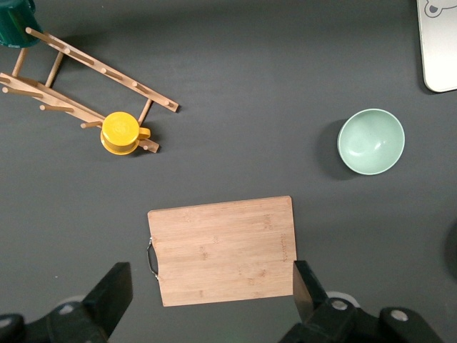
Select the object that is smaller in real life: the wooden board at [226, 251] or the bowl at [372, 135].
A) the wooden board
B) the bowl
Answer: B
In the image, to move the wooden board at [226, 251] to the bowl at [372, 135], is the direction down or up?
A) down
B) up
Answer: B
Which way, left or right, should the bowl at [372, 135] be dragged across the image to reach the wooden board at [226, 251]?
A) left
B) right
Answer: A
